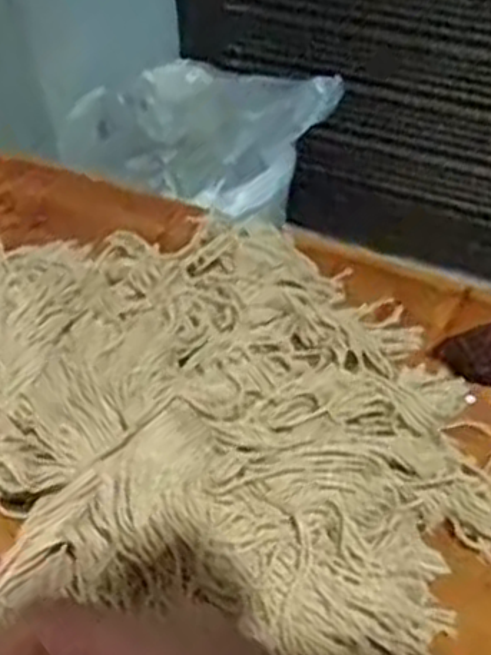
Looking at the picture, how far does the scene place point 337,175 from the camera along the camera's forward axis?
1.702 metres

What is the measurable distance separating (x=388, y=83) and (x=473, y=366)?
3.684 feet

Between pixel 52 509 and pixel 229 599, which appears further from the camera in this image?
pixel 52 509

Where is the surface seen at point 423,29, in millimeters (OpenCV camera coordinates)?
(248, -415, 1494)

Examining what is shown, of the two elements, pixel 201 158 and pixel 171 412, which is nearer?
pixel 171 412

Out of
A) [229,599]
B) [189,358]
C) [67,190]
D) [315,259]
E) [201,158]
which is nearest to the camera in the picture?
[229,599]

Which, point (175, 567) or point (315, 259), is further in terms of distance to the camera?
point (315, 259)

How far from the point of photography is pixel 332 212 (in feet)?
5.690

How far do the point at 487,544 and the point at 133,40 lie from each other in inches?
56.83

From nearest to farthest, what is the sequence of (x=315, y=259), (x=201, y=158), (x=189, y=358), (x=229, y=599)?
(x=229, y=599) < (x=189, y=358) < (x=315, y=259) < (x=201, y=158)

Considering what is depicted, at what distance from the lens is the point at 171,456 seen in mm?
423

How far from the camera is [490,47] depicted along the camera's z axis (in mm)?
1457

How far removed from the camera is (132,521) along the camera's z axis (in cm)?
41.6

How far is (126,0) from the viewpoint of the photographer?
1706mm

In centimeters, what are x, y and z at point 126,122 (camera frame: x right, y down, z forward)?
(-14.9, -25.2, 127.6)

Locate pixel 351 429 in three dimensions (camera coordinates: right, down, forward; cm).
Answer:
(4.9, 4.7, 45.8)

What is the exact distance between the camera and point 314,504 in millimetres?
414

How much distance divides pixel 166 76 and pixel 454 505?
3.180 ft

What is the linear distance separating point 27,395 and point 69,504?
6.5 cm

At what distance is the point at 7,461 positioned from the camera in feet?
1.495

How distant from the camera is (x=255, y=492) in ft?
1.368

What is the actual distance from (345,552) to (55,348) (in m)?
0.186

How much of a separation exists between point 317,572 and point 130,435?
0.104m
